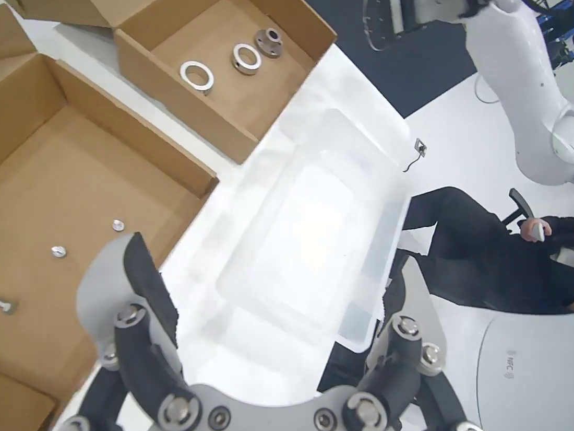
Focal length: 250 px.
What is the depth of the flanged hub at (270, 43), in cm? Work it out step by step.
True span ≈ 4.7 cm
Edges: (257, 46), (282, 41)
Apparent span = √((282 − 257)² + (46 − 41)²) = 25 px
Distance from the camera = focal length × true span ÷ apparent span = 250 × 4.7 ÷ 25 = 47.0 cm
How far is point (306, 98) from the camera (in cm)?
47.9
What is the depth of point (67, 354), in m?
0.255
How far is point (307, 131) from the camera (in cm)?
46.6
